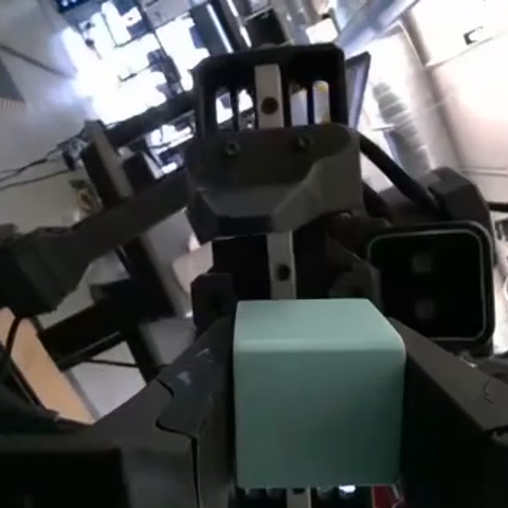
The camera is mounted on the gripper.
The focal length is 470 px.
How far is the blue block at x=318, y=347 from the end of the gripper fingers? 1.2 inches
